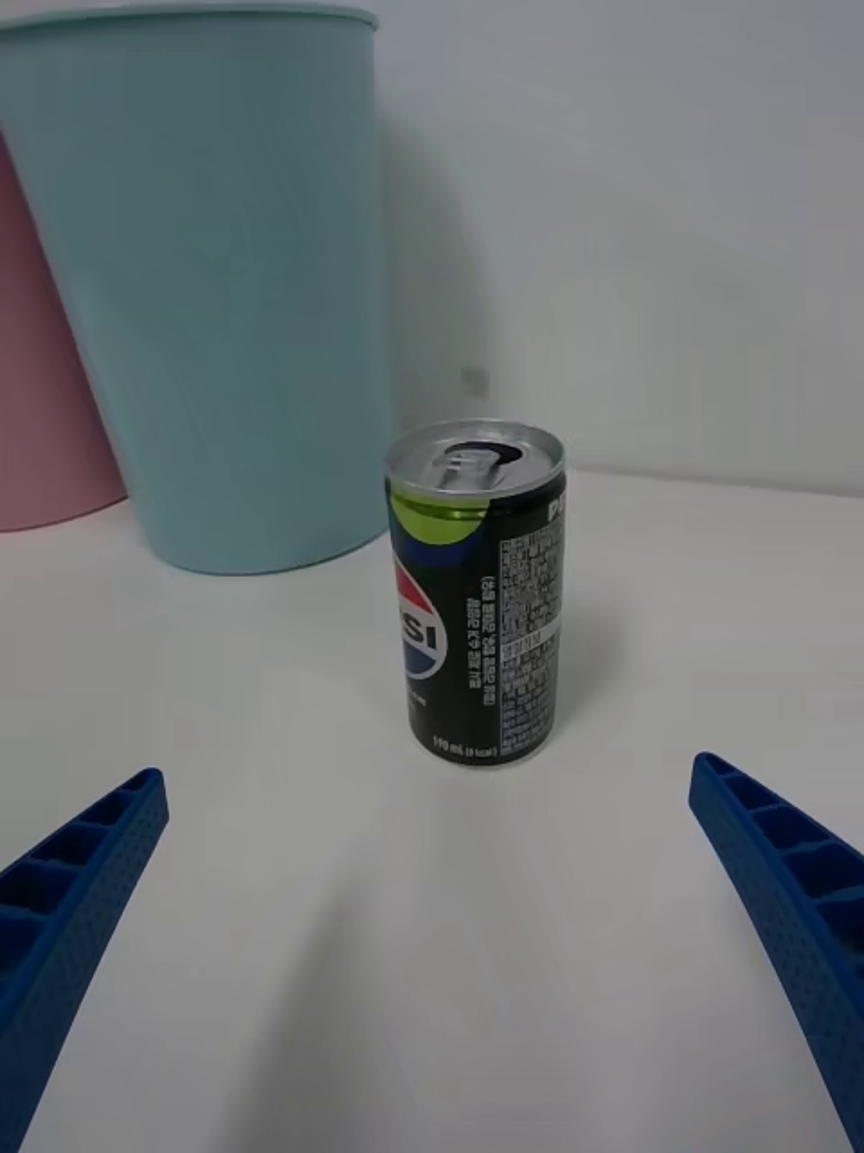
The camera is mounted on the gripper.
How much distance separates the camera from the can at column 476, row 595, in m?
0.198 meters
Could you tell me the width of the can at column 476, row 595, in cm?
5.0 centimeters
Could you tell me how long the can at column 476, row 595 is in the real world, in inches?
4.4 inches
